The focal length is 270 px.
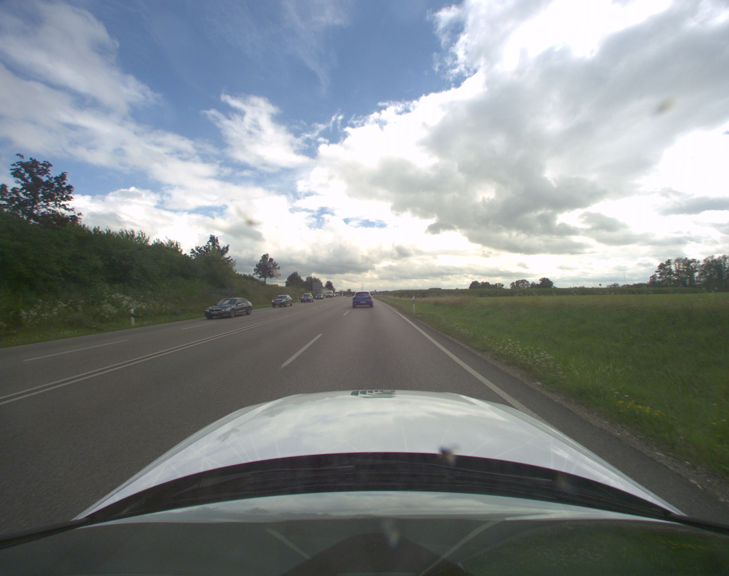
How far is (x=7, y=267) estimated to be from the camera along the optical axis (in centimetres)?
1473

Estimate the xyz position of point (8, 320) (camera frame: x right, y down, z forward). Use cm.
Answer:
(-1667, 157, 1257)

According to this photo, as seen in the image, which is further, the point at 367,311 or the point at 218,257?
the point at 218,257

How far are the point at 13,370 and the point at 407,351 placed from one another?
9098 mm

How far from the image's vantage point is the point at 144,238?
123 ft

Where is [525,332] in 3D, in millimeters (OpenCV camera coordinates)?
(4850, 1401, 8488)

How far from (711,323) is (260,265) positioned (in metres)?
59.7

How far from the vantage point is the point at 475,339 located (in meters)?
8.14

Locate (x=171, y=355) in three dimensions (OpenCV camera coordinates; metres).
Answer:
(-5.13, 1.78, 7.08)

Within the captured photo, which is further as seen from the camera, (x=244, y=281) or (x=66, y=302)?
(x=244, y=281)

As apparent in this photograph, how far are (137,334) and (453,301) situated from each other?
17097mm

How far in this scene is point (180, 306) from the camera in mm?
24256

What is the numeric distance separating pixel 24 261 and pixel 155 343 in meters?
13.0

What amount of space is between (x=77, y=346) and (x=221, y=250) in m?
31.4

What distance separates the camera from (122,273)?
21.5 m

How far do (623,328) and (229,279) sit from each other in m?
38.3

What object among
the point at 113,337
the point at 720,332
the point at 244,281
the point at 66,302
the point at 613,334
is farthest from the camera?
the point at 244,281

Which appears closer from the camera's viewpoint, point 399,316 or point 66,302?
point 399,316

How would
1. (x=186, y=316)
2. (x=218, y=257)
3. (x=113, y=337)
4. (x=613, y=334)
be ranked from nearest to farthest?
(x=613, y=334)
(x=113, y=337)
(x=186, y=316)
(x=218, y=257)

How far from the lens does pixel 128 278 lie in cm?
2196

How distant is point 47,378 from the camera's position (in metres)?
5.43

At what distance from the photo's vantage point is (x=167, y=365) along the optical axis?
6.12 metres

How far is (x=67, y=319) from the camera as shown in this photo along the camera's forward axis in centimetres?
1487
